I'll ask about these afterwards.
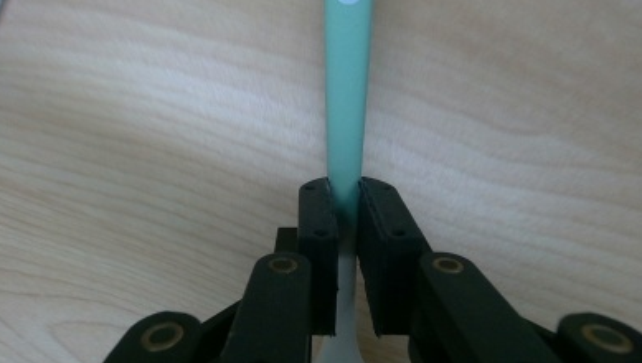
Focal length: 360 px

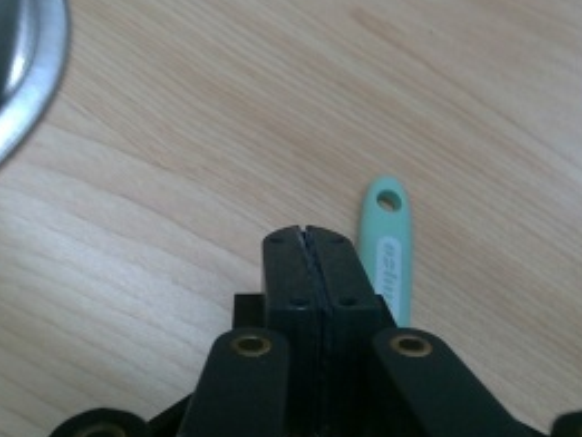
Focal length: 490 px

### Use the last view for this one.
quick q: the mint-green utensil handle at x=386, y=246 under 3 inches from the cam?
no

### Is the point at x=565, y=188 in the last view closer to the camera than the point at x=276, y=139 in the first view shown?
no

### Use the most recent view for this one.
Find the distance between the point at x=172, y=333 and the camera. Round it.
5 inches

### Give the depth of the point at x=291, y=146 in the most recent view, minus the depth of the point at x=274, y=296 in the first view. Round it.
4 inches

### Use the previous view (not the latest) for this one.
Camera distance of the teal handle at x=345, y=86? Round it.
3 inches

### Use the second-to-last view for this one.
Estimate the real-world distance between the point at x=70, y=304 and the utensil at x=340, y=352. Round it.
4 inches

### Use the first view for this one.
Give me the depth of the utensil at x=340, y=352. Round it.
5 inches

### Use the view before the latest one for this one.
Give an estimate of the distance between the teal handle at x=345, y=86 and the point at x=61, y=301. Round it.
5 inches

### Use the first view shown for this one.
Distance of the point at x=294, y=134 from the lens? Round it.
5 inches

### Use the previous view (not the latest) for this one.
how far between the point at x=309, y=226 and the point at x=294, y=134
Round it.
2 inches

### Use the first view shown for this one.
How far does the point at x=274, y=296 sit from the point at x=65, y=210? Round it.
5 inches

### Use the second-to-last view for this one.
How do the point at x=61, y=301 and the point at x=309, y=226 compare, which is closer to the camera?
the point at x=309, y=226

